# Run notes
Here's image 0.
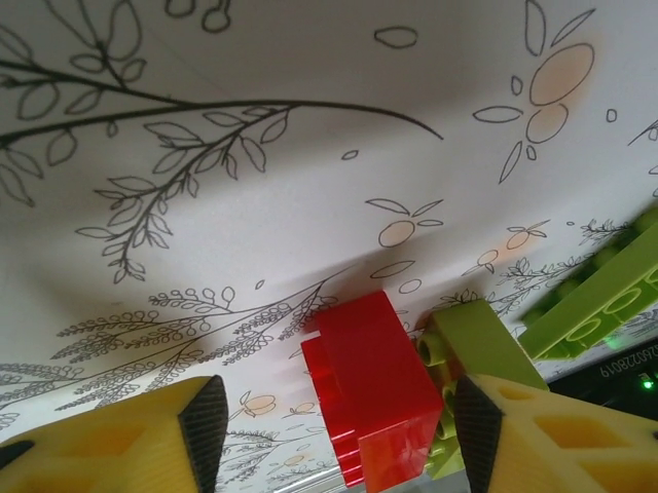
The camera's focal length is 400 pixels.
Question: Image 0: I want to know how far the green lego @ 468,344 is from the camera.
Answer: 4.5 inches

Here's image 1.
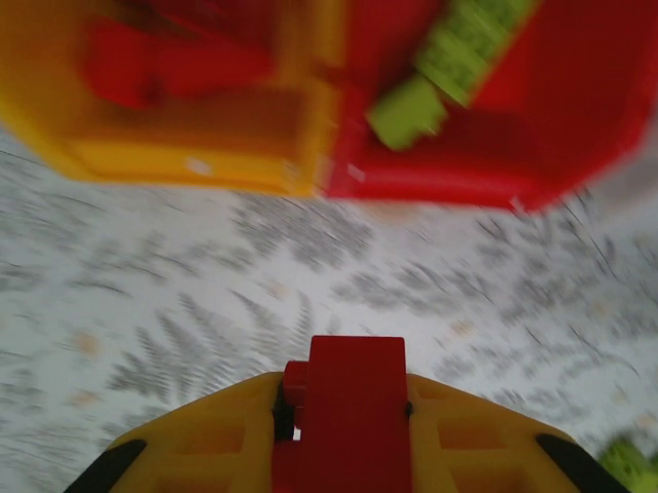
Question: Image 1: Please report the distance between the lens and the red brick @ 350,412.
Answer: 3.0 inches

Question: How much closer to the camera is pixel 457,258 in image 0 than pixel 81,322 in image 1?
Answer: 5.6 inches

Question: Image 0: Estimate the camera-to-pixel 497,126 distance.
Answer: 3.0 inches

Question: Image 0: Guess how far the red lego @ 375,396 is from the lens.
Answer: 3.3 inches

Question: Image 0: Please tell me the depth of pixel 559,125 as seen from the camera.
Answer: 3.2 inches

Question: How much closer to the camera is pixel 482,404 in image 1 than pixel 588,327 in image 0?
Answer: 2.8 inches

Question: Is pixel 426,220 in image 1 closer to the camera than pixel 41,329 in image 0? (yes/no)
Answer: no

